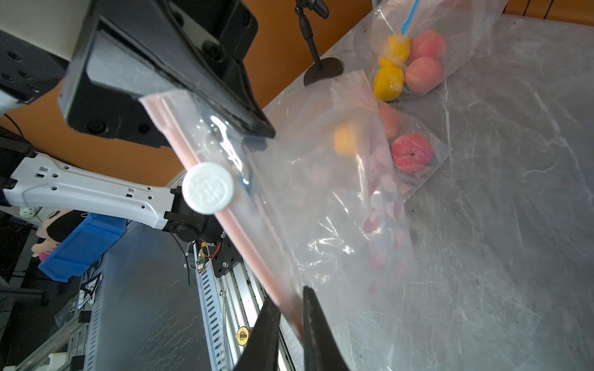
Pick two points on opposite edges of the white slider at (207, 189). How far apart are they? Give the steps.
Real span ≈ 1.5 cm
Opposite edges: (201, 213), (214, 163)
Span in pixels = √((214 - 201)² + (213 - 163)²) = 52 px
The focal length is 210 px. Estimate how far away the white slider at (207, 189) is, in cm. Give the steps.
Depth = focal length · real span / span in pixels = 210 · 1.5 / 52 = 6.1 cm
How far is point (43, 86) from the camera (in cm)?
16.1
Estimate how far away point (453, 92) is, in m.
0.406
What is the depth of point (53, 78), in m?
0.158
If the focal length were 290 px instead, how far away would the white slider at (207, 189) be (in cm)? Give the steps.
Depth = focal length · real span / span in pixels = 290 · 1.5 / 52 = 8.4 cm
